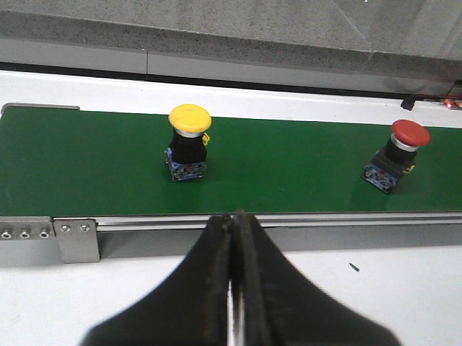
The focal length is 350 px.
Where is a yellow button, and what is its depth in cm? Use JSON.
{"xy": [188, 118], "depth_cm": 31.1}
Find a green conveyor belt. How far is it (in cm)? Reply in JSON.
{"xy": [71, 162], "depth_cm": 34.6}
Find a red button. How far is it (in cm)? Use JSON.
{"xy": [409, 132], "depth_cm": 35.5}
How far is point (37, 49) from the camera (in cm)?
53.0
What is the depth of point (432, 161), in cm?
45.1
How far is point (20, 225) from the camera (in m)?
0.291
